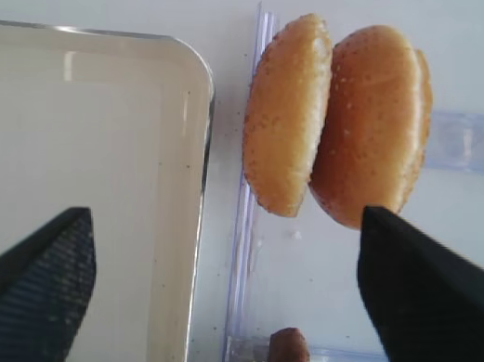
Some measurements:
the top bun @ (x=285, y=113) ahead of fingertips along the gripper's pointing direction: 58 mm
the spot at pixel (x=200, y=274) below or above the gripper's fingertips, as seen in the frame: below
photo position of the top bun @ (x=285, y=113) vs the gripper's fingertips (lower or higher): higher
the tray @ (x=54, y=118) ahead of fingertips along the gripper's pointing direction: 148 mm
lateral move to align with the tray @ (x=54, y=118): 99 mm left
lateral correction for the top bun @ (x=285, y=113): 23 mm right
